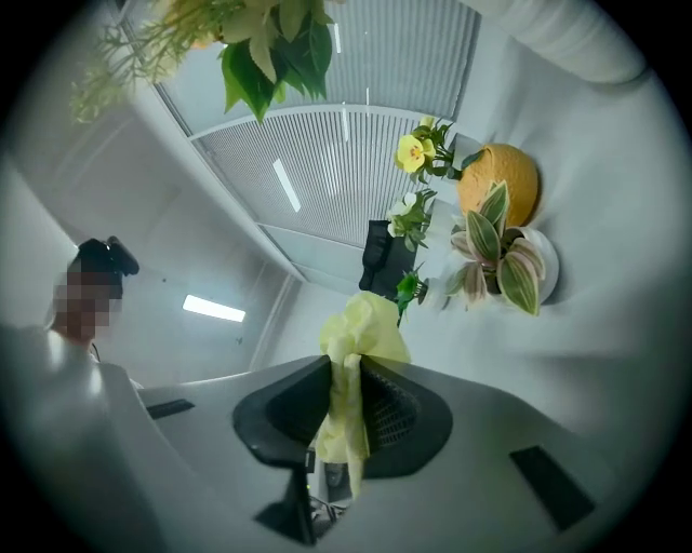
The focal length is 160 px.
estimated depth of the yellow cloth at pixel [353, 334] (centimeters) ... 11.0
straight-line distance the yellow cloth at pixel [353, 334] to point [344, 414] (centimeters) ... 5.8
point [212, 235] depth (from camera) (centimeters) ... 200.7
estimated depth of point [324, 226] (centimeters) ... 139.9
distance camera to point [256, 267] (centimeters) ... 300.6
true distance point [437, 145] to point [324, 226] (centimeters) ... 128.1
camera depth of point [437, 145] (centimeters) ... 18.0
